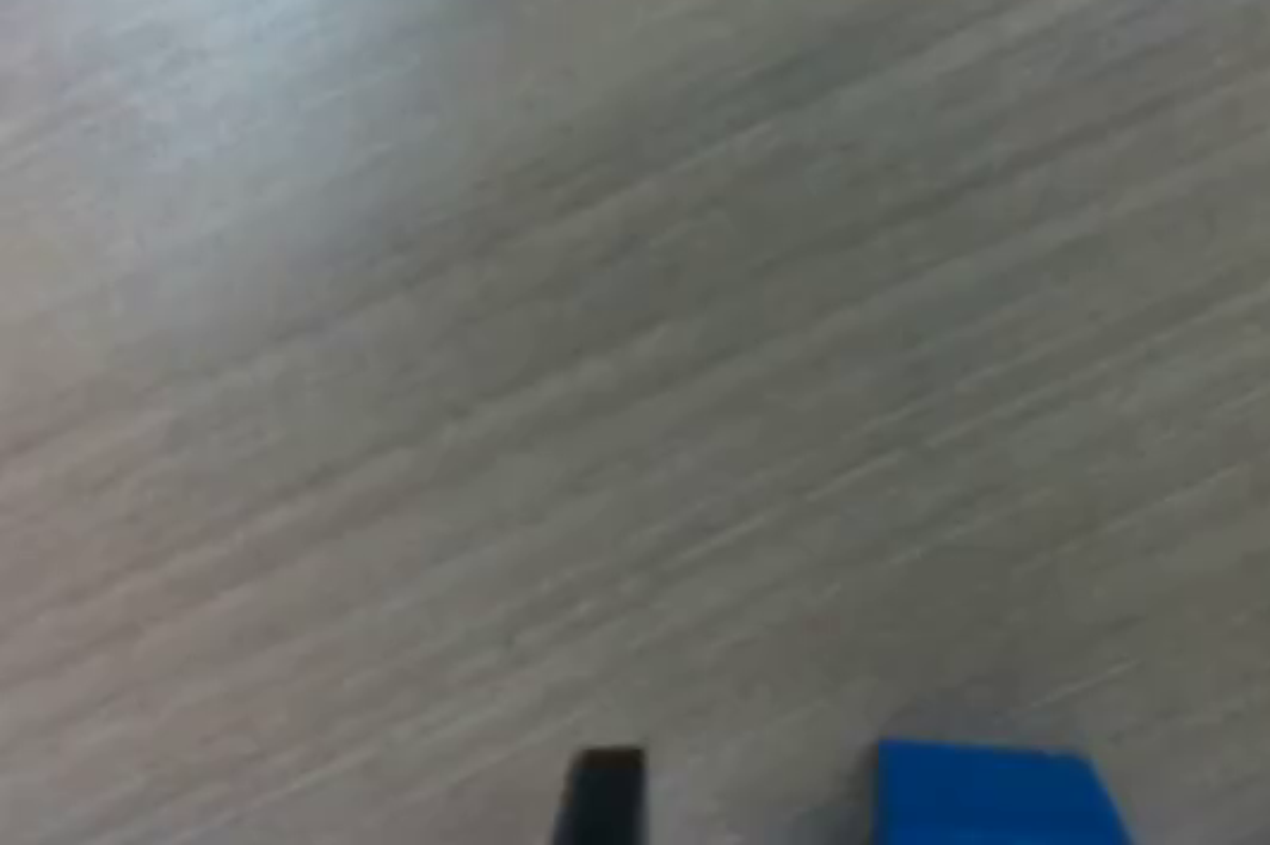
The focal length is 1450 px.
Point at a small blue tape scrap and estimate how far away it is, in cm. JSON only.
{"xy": [941, 796], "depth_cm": 16.2}
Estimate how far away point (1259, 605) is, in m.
0.17
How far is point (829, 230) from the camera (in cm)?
17.2
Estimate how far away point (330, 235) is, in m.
0.17
